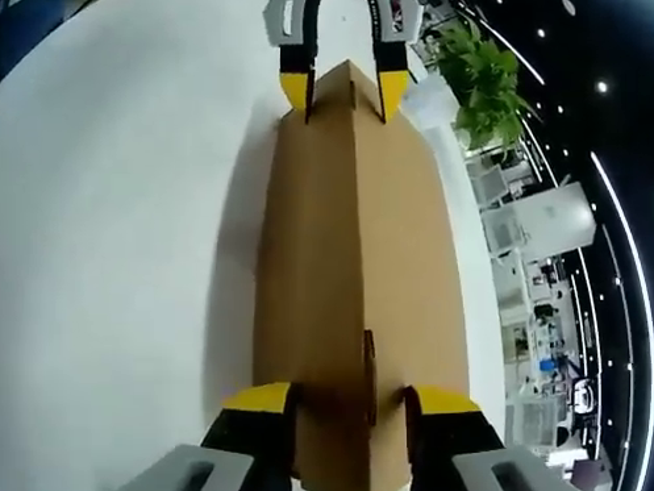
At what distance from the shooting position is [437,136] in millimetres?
805

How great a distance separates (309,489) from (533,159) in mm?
6418

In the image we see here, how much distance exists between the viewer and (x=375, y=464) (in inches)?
3.20

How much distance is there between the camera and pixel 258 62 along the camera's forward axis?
0.836ft

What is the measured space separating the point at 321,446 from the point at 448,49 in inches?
32.98

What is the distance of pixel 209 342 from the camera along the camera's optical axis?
14.7cm

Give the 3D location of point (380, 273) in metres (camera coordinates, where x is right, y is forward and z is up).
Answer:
(0.025, 0.124, -0.013)

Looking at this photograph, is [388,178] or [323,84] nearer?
[388,178]

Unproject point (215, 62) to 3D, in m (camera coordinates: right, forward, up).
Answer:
(-0.109, 0.208, 0.177)

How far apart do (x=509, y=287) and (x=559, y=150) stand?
3887 millimetres

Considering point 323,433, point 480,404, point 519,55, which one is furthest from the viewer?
point 519,55

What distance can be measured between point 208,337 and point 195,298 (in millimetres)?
25

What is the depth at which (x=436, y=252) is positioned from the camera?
0.604ft

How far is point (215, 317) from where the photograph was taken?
15.5 cm

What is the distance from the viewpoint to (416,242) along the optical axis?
16.4cm

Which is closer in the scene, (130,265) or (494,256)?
(130,265)

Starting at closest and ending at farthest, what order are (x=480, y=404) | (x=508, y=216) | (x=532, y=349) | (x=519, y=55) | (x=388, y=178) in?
1. (x=388, y=178)
2. (x=480, y=404)
3. (x=532, y=349)
4. (x=508, y=216)
5. (x=519, y=55)

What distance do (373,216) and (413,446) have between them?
104mm

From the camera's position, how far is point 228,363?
150 millimetres

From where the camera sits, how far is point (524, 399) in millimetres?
1460

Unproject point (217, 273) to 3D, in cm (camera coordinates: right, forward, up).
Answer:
(-6.9, 16.6, -1.7)

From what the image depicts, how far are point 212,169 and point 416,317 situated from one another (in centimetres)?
16.6

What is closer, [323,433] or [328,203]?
[323,433]
